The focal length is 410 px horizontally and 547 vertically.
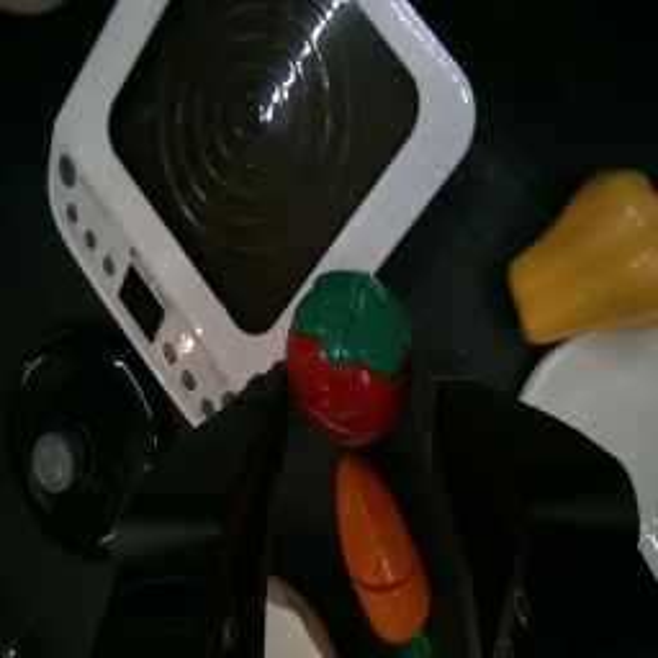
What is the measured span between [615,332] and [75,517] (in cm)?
29.8

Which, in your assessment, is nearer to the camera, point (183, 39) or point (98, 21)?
point (183, 39)

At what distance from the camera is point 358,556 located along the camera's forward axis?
18.7 cm

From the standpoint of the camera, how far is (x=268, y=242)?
18.9 cm

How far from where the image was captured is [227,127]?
19.0 centimetres

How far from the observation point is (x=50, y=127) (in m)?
0.23

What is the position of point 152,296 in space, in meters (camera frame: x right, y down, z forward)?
(-0.089, -0.011, 0.201)

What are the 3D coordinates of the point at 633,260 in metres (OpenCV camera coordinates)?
(0.113, -0.019, 0.149)

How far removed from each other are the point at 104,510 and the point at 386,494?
0.17 meters

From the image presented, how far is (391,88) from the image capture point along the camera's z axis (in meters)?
0.17

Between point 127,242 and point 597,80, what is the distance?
22.6 cm

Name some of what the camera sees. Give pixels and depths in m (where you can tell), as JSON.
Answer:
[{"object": "stove", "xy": [245, 142], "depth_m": 0.189}, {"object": "orange carrot", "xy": [381, 553], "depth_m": 0.185}, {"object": "yellow pepper", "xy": [589, 260], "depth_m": 0.157}, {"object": "strawberry", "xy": [348, 363]}]

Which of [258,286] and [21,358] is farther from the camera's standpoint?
[21,358]

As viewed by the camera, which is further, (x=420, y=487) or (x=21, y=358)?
(x=21, y=358)

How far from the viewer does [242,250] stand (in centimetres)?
19.2

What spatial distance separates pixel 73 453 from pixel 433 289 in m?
0.21

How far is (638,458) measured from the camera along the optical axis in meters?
0.18

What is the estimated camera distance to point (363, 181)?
17.7 centimetres
